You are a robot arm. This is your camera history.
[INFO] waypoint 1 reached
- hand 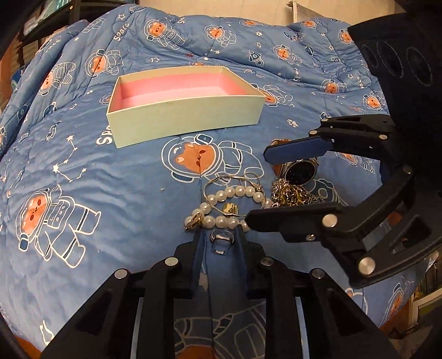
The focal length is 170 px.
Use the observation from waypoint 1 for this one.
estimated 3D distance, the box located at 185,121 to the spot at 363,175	0.285 meters
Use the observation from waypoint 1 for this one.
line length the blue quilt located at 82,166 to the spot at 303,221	0.210 meters
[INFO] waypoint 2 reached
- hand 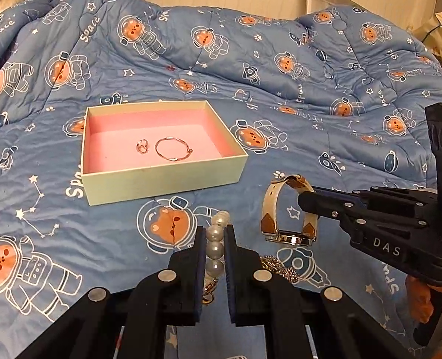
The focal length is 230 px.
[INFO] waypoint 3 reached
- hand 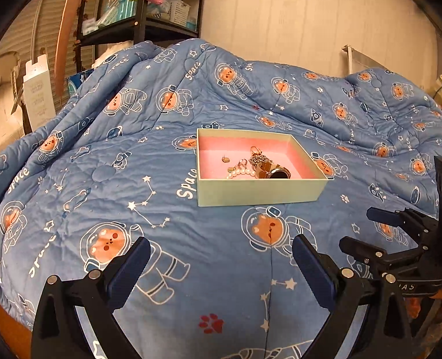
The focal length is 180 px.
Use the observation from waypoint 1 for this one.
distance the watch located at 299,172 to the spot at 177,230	0.130 meters
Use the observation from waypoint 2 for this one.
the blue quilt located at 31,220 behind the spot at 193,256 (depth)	0.098 meters
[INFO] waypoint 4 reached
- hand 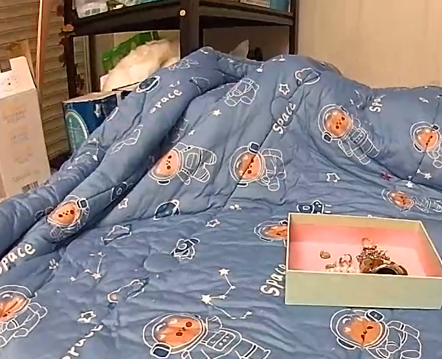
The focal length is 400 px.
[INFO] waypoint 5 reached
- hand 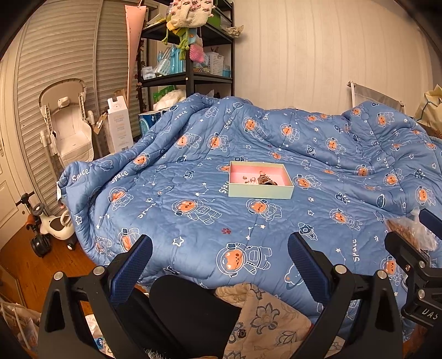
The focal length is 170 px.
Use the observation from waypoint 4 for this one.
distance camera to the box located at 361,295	0.422 meters
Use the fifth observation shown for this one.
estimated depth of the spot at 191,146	0.702 meters
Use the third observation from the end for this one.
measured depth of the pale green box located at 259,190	0.232 meters
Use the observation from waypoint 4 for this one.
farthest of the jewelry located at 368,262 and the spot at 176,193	the spot at 176,193
